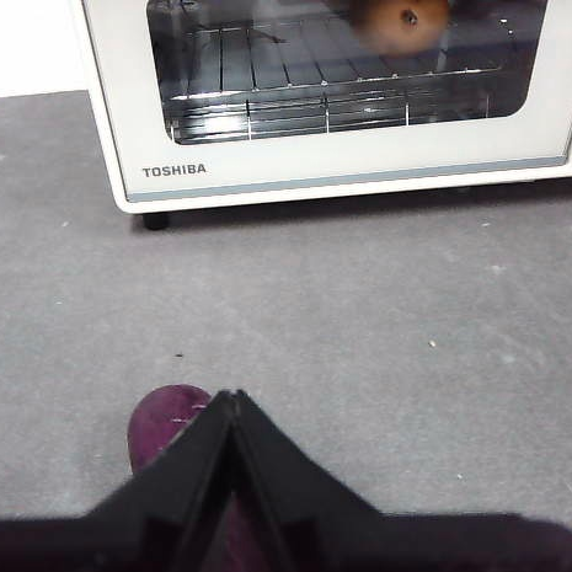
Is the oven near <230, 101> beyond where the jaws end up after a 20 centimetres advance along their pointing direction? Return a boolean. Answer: True
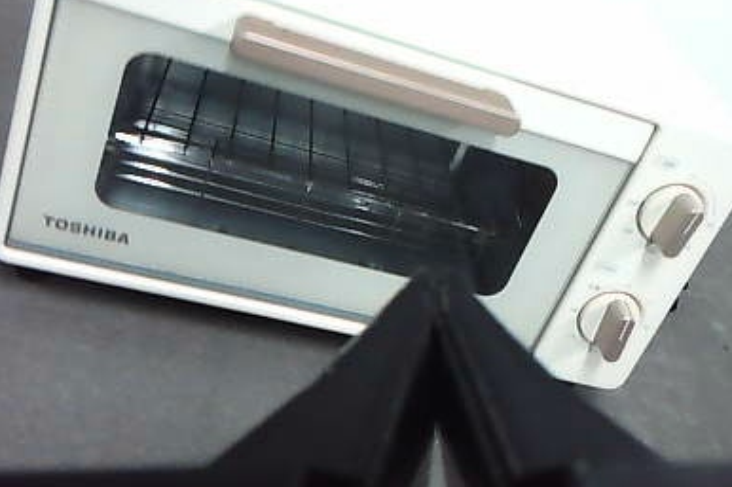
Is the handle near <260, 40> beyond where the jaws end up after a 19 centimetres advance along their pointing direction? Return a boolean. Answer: True
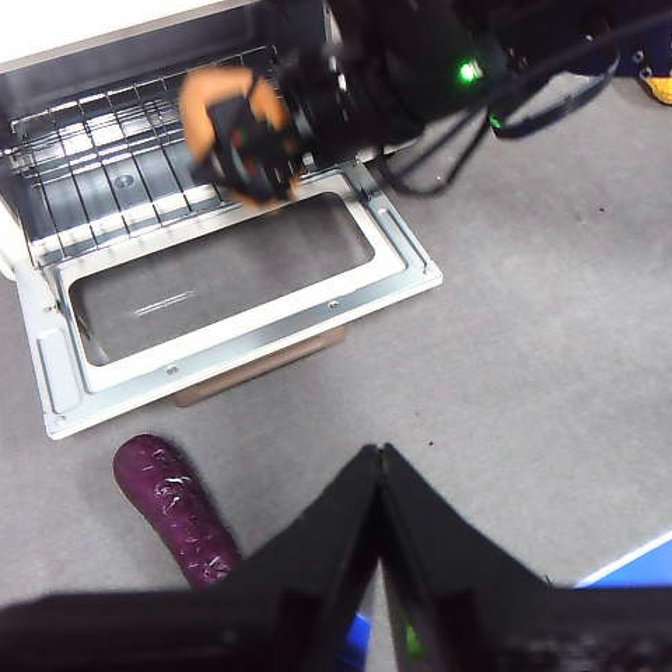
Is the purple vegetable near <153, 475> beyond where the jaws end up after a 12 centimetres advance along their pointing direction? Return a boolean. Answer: True
